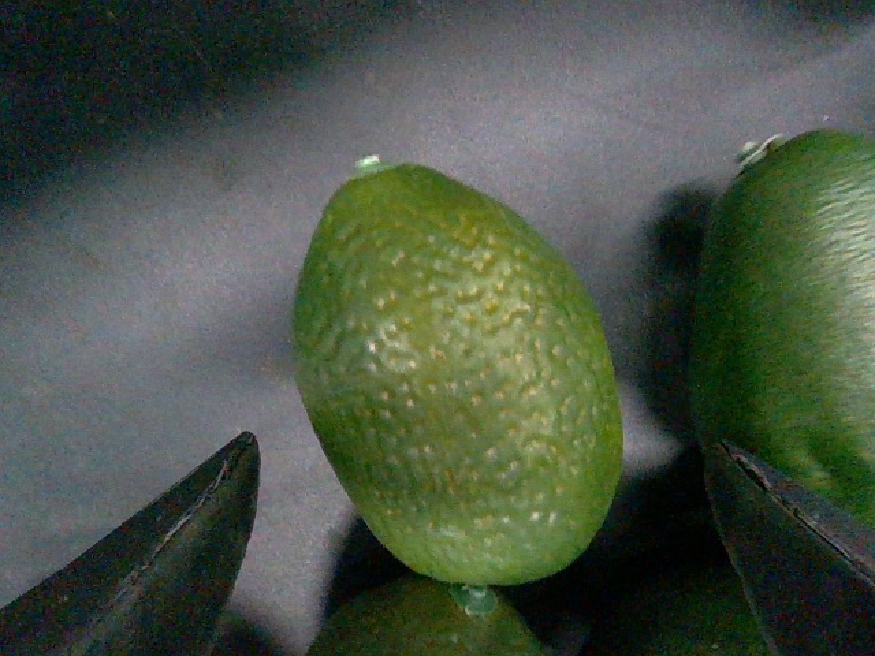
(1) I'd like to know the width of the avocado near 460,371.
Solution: Roughly 5.1cm
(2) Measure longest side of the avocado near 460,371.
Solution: Roughly 9.1cm
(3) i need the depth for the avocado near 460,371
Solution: Roughly 7.9cm
